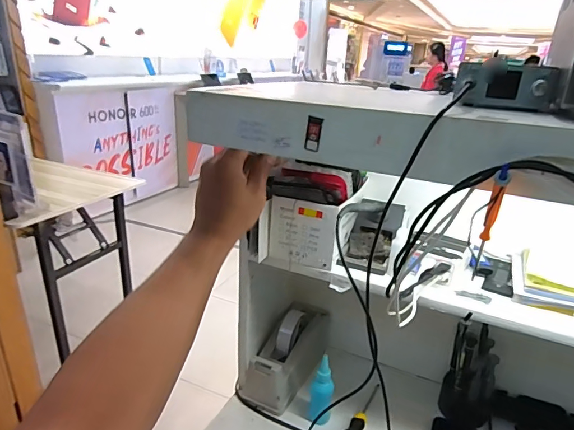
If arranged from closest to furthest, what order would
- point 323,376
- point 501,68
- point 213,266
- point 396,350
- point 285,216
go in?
point 501,68
point 213,266
point 285,216
point 323,376
point 396,350

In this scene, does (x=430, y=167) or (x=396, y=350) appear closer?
(x=430, y=167)

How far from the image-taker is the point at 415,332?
0.759 meters

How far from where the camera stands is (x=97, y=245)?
1.677 m

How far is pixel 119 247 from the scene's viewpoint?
175.5 cm

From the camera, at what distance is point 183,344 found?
41.3 centimetres

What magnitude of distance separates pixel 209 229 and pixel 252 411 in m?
0.361

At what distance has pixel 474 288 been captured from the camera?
54.2 centimetres

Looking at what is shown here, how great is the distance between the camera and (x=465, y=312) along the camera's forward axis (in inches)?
19.68

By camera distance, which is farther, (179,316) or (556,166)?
(179,316)

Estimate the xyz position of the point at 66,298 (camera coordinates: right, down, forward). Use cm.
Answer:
(-83.5, 31.9, 159.7)

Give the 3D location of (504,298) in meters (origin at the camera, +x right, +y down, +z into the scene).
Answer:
(0.279, 0.108, 0.521)

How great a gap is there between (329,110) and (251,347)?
0.449 m

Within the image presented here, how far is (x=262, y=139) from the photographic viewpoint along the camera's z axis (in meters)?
0.424

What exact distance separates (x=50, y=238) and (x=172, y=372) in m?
1.297

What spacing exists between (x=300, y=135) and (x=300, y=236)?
0.198m

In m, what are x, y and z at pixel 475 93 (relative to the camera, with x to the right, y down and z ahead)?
(0.189, -0.121, 0.417)

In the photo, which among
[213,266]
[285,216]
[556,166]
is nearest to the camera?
[556,166]

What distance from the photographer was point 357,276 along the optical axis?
2.140 feet

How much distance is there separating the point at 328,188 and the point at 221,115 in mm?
164

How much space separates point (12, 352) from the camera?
142.9 centimetres

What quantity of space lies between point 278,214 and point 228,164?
125 mm

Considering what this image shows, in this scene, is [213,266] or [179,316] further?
[213,266]
